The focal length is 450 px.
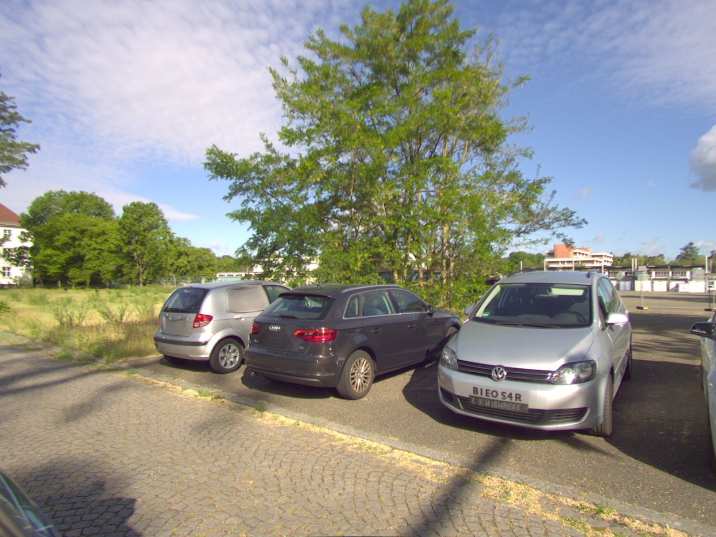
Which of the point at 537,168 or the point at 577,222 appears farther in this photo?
the point at 537,168

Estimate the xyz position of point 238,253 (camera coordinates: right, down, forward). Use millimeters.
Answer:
(-3363, -417, 12559)

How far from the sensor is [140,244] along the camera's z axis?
5696cm

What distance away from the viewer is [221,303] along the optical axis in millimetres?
7310

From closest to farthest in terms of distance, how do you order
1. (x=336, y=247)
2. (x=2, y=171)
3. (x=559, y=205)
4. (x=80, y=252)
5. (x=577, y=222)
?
(x=336, y=247), (x=577, y=222), (x=559, y=205), (x=2, y=171), (x=80, y=252)

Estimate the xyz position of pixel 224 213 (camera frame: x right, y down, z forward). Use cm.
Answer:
(-308, -123, 1033)

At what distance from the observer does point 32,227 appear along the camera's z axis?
79769mm

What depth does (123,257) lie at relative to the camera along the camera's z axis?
5745cm

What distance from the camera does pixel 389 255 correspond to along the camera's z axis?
14.5 metres

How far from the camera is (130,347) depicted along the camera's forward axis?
9.27 metres

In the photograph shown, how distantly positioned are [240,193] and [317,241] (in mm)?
2906

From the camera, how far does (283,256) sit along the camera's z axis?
13.2 metres

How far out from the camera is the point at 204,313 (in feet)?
23.4

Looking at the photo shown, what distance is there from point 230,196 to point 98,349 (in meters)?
4.55

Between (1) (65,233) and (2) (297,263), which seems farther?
(1) (65,233)

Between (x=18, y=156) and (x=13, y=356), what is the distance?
5755 centimetres

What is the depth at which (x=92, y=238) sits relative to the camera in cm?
6465

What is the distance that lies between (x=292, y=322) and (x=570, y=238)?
512 inches

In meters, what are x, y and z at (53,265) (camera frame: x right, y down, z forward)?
(-43.94, -0.47, 64.82)

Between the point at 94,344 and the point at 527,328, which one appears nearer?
the point at 527,328

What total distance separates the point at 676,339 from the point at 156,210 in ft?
200

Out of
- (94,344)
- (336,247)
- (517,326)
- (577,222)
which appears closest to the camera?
(517,326)

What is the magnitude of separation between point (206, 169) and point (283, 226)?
2.34 meters
